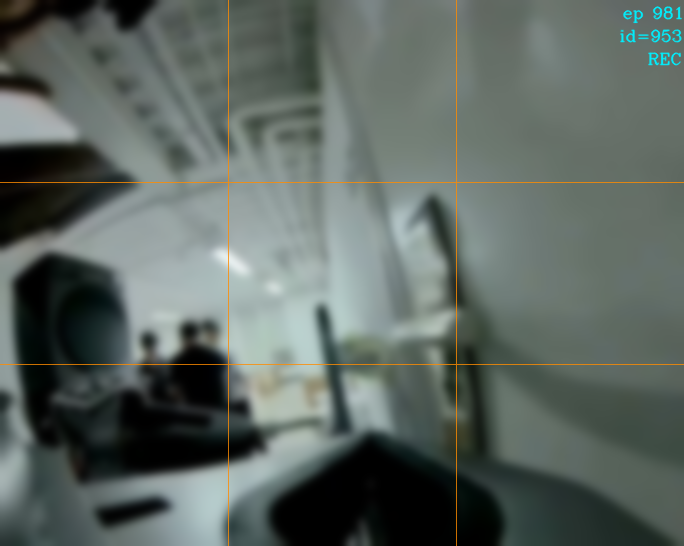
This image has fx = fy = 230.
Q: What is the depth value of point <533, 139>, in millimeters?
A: 98 mm
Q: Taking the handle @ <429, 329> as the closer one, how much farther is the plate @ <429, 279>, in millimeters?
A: 108 mm
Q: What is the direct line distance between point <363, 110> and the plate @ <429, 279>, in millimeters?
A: 344 mm
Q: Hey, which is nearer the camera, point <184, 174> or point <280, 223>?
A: point <184, 174>
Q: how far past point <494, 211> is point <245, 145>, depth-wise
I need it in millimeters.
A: 1187 mm
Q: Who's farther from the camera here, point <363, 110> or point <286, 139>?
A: point <286, 139>
